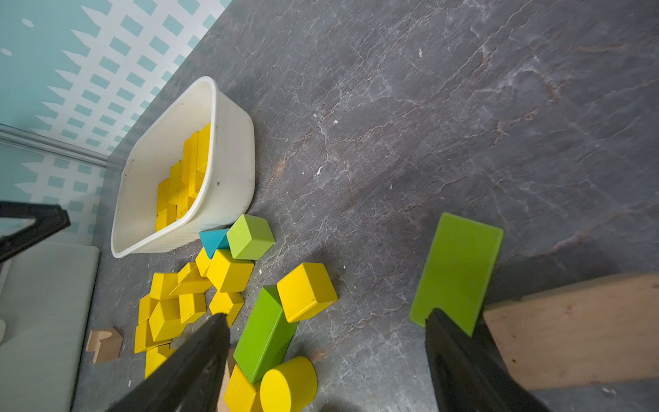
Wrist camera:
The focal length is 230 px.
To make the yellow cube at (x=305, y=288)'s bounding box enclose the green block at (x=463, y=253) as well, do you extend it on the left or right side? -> Right.
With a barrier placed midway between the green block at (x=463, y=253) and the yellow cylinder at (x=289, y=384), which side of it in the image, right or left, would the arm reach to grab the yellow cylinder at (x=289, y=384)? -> Left.
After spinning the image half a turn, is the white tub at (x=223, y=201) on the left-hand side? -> No.
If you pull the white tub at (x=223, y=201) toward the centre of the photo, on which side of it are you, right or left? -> Right.
